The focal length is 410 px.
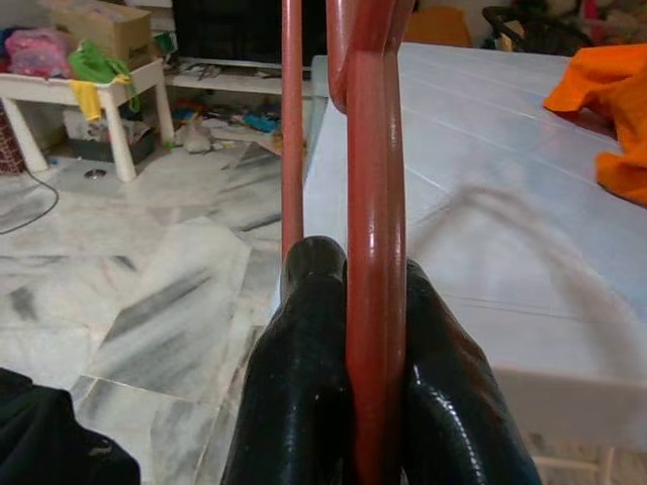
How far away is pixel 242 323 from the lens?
1111mm

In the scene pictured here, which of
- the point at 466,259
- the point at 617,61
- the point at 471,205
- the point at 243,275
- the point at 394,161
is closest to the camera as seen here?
the point at 394,161

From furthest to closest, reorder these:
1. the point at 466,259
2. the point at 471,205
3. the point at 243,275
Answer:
the point at 243,275
the point at 471,205
the point at 466,259

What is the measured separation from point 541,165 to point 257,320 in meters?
0.920

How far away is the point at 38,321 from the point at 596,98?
128.3cm

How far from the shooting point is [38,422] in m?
0.274

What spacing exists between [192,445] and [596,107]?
0.890 metres

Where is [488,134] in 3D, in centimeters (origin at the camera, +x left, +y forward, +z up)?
(-14.4, 37.2, 9.5)

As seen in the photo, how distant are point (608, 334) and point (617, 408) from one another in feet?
0.093

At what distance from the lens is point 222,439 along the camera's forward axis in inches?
33.90

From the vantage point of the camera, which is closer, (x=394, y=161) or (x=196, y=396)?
(x=394, y=161)

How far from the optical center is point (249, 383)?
60 mm

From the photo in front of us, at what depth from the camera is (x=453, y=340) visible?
0.063 meters

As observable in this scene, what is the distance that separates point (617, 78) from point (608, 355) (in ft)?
1.141

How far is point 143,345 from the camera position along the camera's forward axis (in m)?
1.036

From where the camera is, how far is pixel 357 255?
61mm

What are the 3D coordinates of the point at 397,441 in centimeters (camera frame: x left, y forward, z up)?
(-1.0, 5.9, -2.9)

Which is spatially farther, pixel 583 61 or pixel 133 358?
pixel 133 358

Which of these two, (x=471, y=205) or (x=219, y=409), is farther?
(x=219, y=409)

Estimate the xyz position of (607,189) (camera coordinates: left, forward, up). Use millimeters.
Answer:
(-196, 291, 36)

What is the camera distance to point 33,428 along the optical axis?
0.270 meters

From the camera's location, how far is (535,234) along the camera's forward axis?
230 mm

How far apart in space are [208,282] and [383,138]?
1.232m
